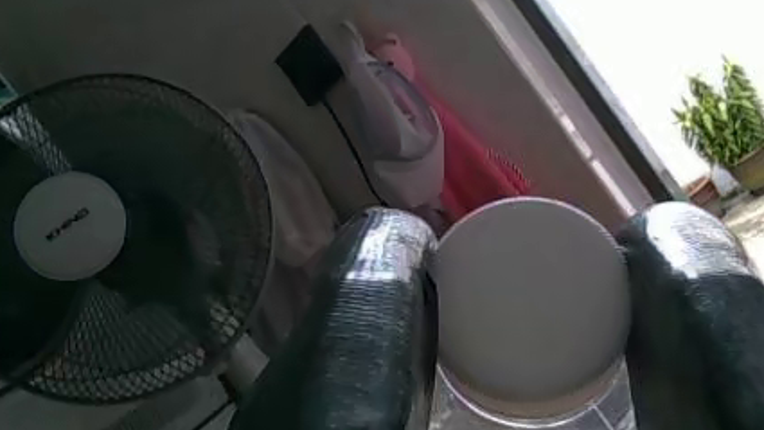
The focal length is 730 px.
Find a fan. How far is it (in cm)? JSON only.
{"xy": [76, 238], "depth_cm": 67.7}
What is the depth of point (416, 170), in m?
0.91
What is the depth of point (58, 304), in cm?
75.9
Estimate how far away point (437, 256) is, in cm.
9.7
